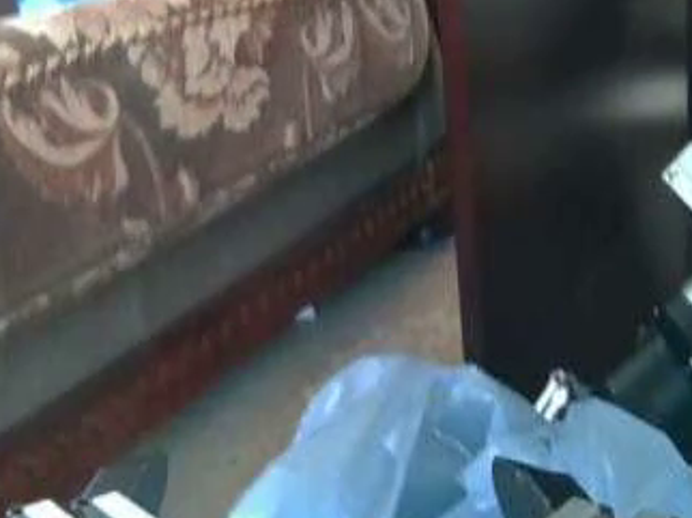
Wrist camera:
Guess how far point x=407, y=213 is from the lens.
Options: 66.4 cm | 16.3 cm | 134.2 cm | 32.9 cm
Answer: 134.2 cm
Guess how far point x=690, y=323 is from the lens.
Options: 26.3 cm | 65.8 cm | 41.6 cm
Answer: 41.6 cm
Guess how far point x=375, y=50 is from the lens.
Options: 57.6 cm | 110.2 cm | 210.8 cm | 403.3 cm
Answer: 110.2 cm
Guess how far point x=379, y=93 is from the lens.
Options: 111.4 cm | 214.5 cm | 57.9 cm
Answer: 111.4 cm
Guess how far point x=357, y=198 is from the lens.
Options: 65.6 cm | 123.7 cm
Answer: 123.7 cm
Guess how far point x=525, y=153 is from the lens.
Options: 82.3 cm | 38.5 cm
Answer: 82.3 cm
